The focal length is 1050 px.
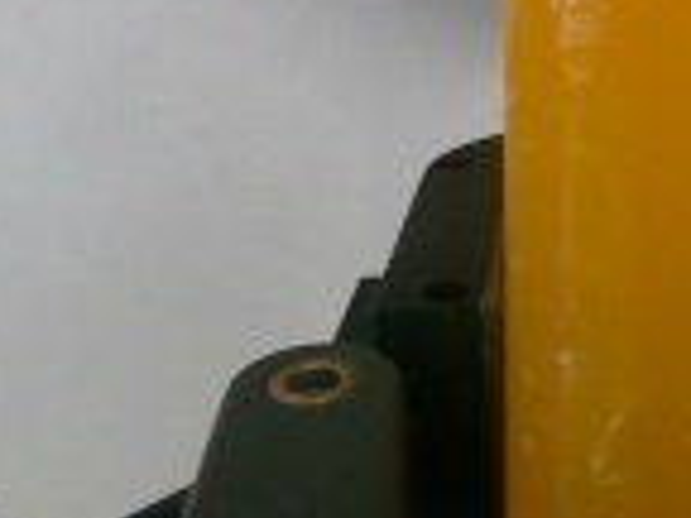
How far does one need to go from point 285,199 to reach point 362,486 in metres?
0.179

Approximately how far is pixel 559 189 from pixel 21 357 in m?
0.196

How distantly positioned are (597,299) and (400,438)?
0.055 feet

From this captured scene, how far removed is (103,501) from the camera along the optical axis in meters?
0.237

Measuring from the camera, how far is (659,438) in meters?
0.071

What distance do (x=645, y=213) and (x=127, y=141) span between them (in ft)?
0.654

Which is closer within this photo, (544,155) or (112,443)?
(544,155)

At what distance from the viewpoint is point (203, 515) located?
6.7 cm

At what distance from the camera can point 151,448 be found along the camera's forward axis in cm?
23.7

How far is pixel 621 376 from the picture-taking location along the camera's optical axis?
0.072m

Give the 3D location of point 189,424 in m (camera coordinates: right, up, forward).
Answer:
(-0.031, -0.035, 0.237)

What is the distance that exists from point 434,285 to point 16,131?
0.198 meters

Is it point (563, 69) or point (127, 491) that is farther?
point (127, 491)

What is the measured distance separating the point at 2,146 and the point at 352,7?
0.282ft

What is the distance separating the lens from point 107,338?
0.807 feet

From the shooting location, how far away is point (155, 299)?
0.806 feet

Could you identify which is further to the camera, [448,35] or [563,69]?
[448,35]

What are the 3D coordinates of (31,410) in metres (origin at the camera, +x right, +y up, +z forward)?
(-0.065, -0.032, 0.246)

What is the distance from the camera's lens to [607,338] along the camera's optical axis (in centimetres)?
7.2

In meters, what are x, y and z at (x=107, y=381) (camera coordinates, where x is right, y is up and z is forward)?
(-0.049, -0.026, 0.243)

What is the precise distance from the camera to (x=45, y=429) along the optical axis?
9.61 inches
